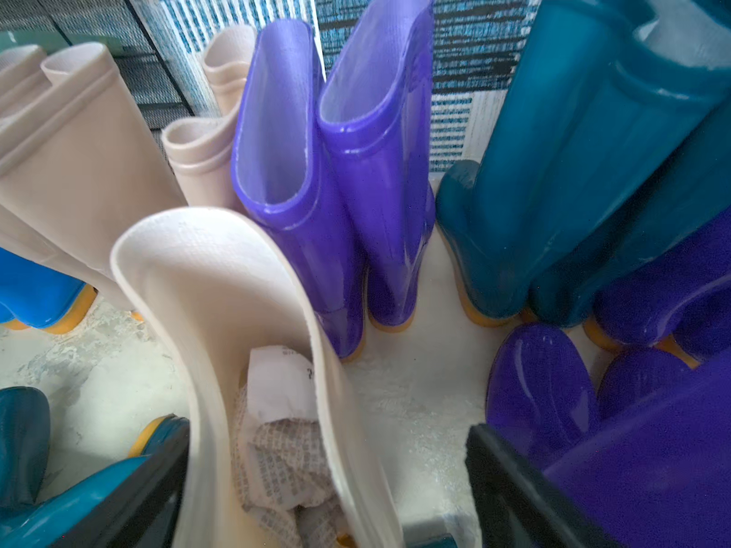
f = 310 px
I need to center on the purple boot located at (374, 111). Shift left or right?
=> Right.
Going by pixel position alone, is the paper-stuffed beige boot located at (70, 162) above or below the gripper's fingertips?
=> Above.
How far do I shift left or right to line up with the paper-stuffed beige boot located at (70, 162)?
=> 21 centimetres left.
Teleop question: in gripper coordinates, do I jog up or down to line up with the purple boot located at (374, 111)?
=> Up.
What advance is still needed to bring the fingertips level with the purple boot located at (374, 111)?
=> 10 centimetres.
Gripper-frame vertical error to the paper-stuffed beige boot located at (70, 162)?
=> 5 centimetres up.
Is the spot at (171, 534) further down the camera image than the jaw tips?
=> Yes.
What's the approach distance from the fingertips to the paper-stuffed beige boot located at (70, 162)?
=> 18 centimetres.
